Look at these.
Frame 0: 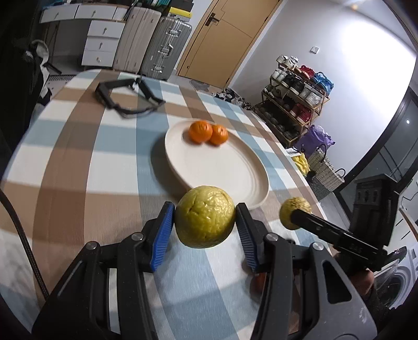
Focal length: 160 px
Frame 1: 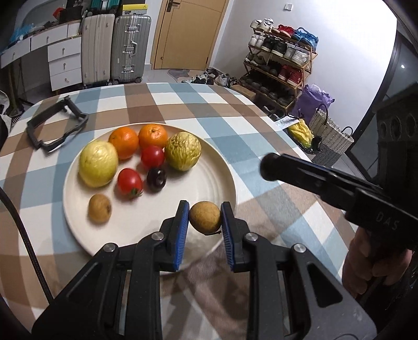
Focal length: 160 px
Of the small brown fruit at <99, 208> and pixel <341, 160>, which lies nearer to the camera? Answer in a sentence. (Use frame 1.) Comparing the small brown fruit at <99, 208> and pixel <341, 160>, the smaller distance from the camera belongs to the small brown fruit at <99, 208>.
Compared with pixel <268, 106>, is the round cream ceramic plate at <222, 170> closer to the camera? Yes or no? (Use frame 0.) Yes
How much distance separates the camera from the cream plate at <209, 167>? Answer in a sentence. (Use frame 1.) From the lens, the cream plate at <209, 167> is about 21.7 cm away.
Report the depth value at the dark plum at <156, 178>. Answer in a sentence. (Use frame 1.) From where the picture was taken, the dark plum at <156, 178> is about 16.7 cm away.
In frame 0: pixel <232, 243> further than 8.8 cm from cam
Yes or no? Yes
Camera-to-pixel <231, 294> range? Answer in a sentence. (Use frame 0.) Pixel <231, 294> is at a depth of 13.6 cm.
